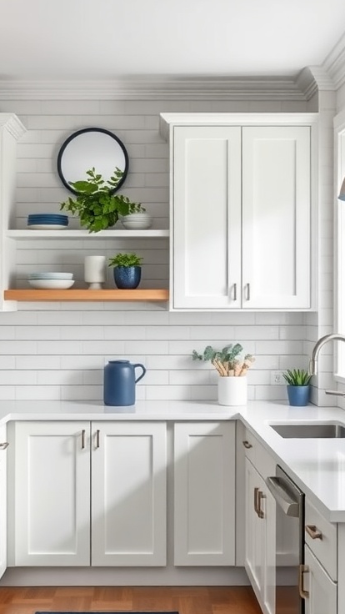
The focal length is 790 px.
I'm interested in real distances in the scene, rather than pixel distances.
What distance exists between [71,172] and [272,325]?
4.75 feet

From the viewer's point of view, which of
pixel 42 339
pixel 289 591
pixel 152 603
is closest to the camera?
pixel 289 591

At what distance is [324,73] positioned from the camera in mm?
4195

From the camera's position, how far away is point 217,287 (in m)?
4.20

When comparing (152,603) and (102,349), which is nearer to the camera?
(152,603)

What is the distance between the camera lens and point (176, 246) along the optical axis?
4.18 meters

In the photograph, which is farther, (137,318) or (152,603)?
(137,318)

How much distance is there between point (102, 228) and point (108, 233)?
6 centimetres

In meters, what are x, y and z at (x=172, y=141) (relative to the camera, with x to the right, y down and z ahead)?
(0.00, -0.87, 4.20)

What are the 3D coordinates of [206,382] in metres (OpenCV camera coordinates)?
(0.19, 0.43, 4.52)

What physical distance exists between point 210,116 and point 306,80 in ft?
1.95

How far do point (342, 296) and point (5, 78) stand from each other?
2180mm

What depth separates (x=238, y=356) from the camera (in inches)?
178

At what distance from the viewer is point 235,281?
4.19 m

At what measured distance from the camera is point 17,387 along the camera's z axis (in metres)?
4.49

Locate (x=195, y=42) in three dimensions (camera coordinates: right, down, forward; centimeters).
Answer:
(11, -126, 379)

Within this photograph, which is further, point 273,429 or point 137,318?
point 137,318

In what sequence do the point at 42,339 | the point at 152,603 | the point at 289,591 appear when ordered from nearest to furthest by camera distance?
the point at 289,591 < the point at 152,603 < the point at 42,339

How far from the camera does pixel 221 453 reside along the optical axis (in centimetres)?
396

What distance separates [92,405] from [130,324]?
1.83ft

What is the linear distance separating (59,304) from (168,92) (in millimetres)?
1351

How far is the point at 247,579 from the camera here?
4.05 m

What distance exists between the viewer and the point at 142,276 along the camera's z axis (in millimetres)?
4532
